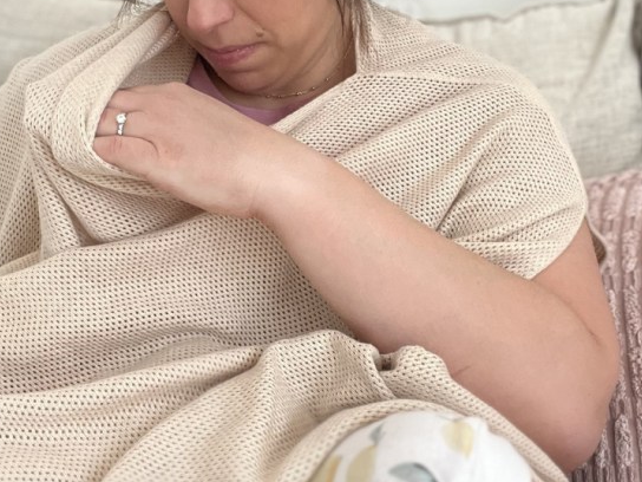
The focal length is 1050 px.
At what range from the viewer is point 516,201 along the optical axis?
3.16 feet

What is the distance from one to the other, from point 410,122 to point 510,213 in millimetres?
131

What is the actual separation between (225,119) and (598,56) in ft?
2.22

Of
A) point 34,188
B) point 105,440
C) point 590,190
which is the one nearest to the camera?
point 105,440

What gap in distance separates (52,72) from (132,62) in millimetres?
90

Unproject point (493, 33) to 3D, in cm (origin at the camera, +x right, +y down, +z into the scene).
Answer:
(23, -28, 143)

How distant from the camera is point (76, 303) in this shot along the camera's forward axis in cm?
92

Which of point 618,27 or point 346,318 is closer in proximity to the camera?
point 346,318

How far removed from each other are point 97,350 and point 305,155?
0.84 ft

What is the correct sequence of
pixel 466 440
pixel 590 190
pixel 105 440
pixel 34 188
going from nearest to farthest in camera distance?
pixel 466 440 → pixel 105 440 → pixel 34 188 → pixel 590 190

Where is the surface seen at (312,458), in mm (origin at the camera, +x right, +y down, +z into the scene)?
(-6, 156, 752)

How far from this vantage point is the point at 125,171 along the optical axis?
2.95 feet

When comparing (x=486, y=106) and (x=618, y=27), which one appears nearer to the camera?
(x=486, y=106)

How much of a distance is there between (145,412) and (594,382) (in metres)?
0.38

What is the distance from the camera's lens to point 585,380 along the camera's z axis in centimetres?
91

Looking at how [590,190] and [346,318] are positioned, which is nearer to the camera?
[346,318]

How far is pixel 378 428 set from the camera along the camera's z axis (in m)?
0.74

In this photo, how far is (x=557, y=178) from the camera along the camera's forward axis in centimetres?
99

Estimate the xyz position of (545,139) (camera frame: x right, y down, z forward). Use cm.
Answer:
(21, -9, 101)

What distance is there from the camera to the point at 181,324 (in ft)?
3.08

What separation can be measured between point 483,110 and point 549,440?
31 cm

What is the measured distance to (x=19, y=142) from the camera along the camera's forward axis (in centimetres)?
109

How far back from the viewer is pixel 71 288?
0.93 metres
